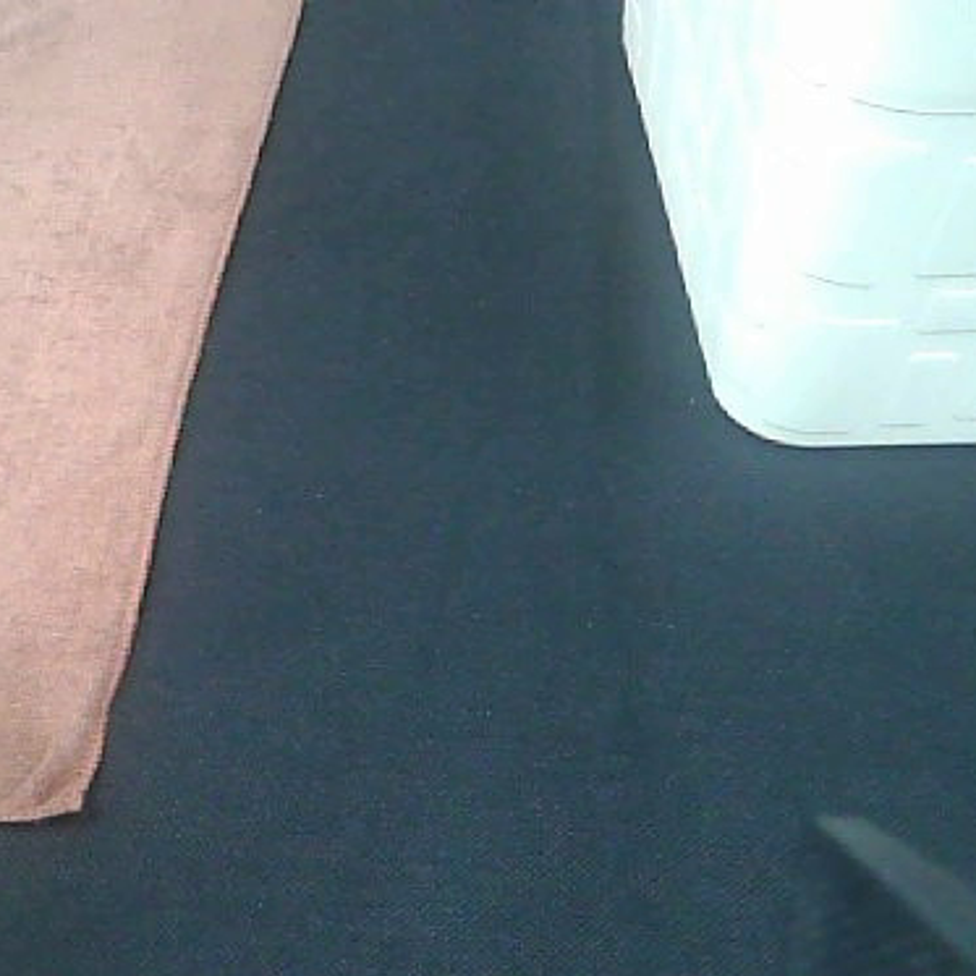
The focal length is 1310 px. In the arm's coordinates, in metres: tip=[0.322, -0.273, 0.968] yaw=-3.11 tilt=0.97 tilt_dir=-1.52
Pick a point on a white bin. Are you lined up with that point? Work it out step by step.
White bin: at (914, 234)
Going straight down, the gripper lands: below the image
Gap right in the image ≈ 0.168 m
Gap up in the image ≈ 0.270 m
Image right, in the arm's axes = (cos(yaw), sin(yaw)) = (cos(-3.11), sin(-3.11)) = (-1.000, -0.032)
Image up, in the arm's axes = (-sin(yaw), cos(yaw)) = (0.032, -1.000)
Move = gap right · image right + gap up · image up = 0.168 · (-1.000, -0.032) + 0.270 · (0.032, -1.000) = (-0.159, -0.275) m
New position = tip + move = (0.322, -0.273) + (-0.159, -0.275) = (0.163, -0.548) m
Distance to move = √((-0.159)² + (-0.275)²) = 0.318 m
Lined up (within 0.02 m)? 0.318 ≥ 0.02, so no
